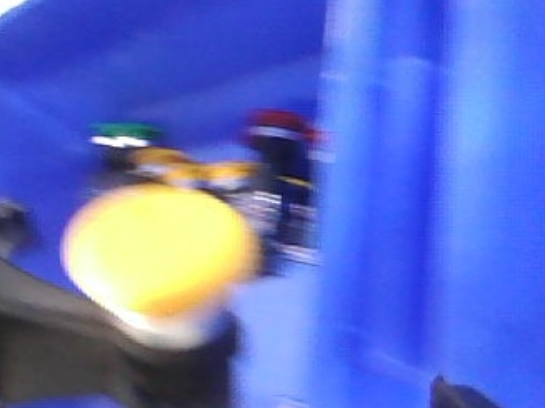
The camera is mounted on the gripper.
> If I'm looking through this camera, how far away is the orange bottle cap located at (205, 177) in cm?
54.7 centimeters.
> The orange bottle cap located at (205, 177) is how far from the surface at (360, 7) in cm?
26.9 centimeters.
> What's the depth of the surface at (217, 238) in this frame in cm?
16.5 centimeters.
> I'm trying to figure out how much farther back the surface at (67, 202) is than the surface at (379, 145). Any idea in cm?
38.3 centimeters.
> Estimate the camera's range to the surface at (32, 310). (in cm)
21.9 centimeters.
